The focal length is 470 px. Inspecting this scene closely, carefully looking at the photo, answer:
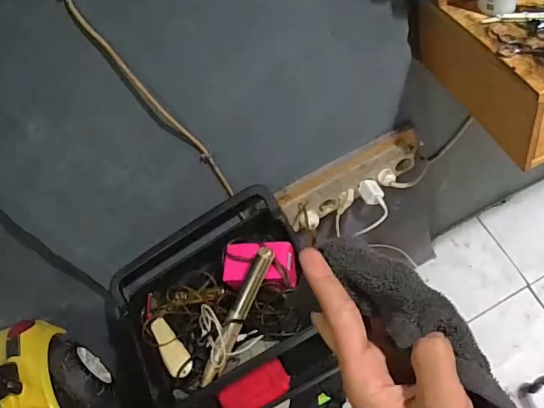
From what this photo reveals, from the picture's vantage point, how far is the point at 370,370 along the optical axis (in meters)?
0.23

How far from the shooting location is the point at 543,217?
1.37m

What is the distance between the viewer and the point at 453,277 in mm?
1379

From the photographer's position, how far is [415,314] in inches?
9.42

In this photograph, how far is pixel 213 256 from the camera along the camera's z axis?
3.060 feet

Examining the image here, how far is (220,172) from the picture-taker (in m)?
0.84

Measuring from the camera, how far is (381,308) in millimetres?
255

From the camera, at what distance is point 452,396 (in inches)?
7.97

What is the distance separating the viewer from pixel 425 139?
1032mm
